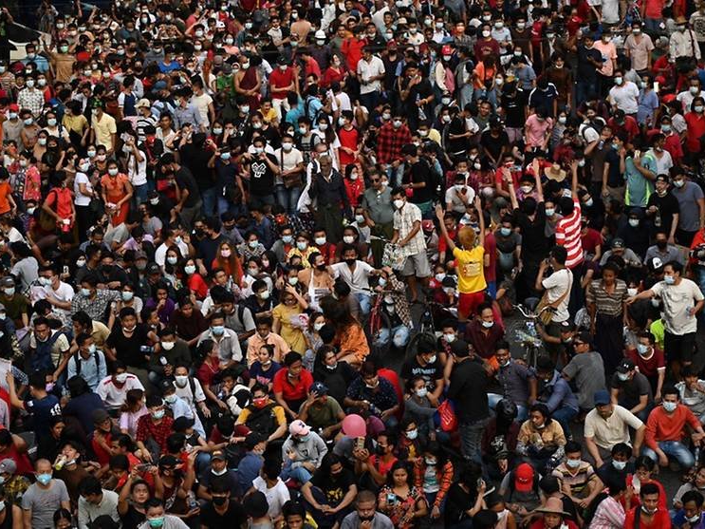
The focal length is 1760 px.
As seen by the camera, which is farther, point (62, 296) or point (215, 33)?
point (215, 33)

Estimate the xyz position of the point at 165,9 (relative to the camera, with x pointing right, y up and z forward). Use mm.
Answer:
(-3090, 4205, 29212)

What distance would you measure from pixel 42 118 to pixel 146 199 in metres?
2.51

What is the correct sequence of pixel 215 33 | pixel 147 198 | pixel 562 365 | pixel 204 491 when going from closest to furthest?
1. pixel 204 491
2. pixel 562 365
3. pixel 147 198
4. pixel 215 33

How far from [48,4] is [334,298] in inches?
574

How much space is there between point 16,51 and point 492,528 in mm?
18431

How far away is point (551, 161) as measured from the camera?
22.3m

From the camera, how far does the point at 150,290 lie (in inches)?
790

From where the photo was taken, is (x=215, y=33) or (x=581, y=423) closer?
(x=581, y=423)

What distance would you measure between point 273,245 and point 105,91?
504cm

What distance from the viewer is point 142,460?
1682cm

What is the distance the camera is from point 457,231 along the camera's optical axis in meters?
20.7

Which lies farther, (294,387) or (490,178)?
(490,178)

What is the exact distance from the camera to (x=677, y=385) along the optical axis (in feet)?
59.2

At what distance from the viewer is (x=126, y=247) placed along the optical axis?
832 inches

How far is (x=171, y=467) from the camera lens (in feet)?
53.5

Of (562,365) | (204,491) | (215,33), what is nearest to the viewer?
(204,491)

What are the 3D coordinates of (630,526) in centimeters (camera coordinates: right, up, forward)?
(243, -229, 1540)

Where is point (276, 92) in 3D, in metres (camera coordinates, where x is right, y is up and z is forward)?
(-1.07, 2.43, 24.95)

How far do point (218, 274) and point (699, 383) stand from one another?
5.61 metres

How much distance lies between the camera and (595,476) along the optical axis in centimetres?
1621

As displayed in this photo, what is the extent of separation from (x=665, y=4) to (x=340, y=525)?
47.0 ft

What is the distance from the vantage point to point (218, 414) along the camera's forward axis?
1783 centimetres
